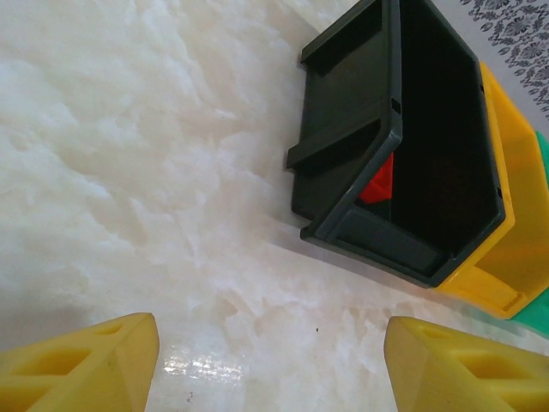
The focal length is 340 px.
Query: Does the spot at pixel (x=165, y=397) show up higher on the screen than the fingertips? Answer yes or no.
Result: No.
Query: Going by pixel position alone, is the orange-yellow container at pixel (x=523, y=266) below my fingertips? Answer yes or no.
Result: No.
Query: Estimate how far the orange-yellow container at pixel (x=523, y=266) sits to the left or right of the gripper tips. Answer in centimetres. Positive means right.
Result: +21.9
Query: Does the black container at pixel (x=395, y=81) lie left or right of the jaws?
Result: right
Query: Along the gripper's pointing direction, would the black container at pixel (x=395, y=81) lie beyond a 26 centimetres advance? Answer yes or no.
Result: No.
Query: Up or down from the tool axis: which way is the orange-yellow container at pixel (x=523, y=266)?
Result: down
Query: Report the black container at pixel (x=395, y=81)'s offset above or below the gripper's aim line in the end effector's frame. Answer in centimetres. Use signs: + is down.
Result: -5.6
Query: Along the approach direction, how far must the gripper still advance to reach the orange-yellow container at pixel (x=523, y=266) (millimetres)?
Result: 170
